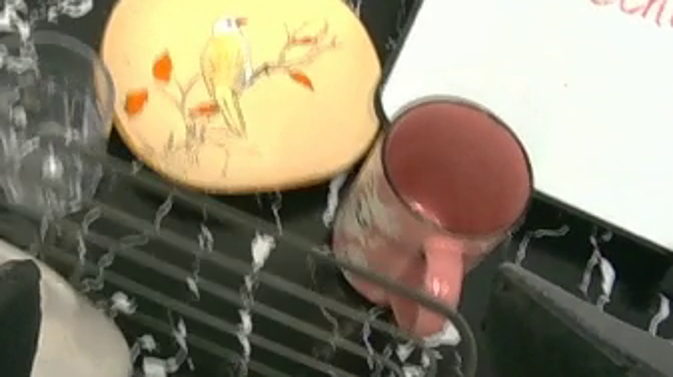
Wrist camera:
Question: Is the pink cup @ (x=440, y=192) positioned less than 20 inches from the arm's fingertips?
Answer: Yes

